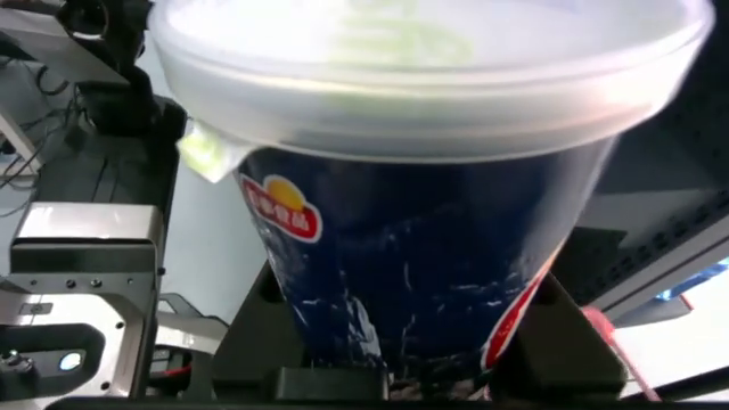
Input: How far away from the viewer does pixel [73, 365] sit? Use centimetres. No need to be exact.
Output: Roughly 37 centimetres.
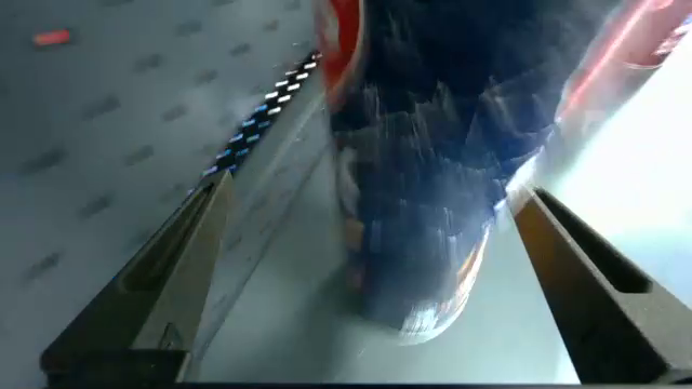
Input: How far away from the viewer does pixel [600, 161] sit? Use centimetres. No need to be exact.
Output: Roughly 25 centimetres.
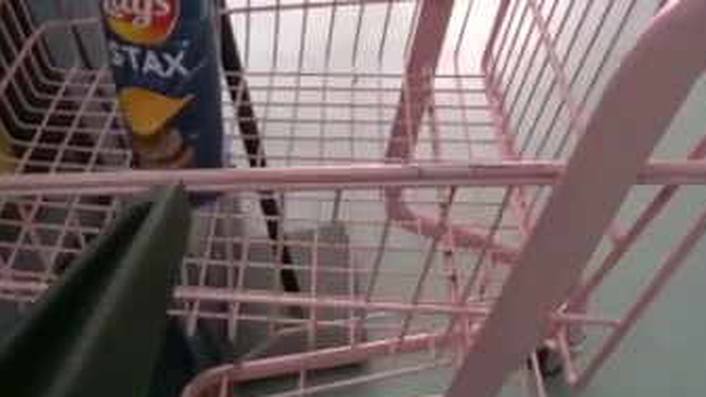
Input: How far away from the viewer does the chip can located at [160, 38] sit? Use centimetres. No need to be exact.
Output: Roughly 38 centimetres.
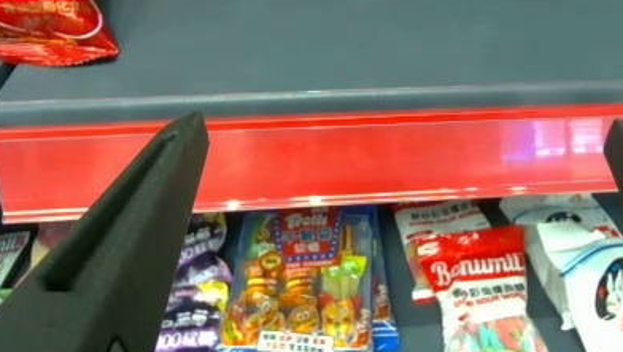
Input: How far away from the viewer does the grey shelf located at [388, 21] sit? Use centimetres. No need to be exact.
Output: Roughly 24 centimetres.
